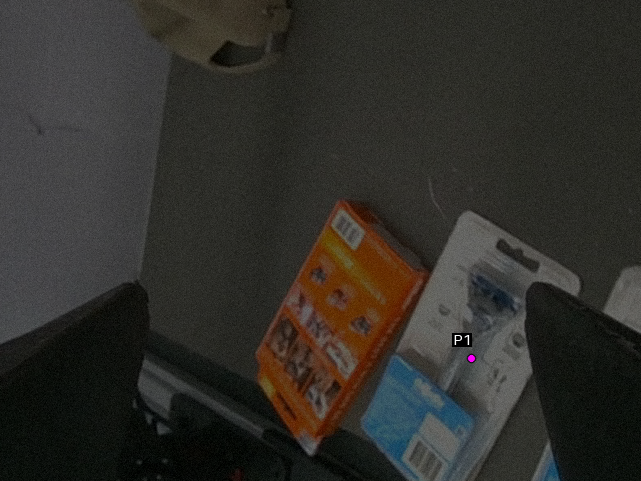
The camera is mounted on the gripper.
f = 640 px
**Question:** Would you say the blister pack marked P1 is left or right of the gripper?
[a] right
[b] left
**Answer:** [a] right

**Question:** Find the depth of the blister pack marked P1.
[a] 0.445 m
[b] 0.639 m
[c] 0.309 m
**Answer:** [a] 0.445 m

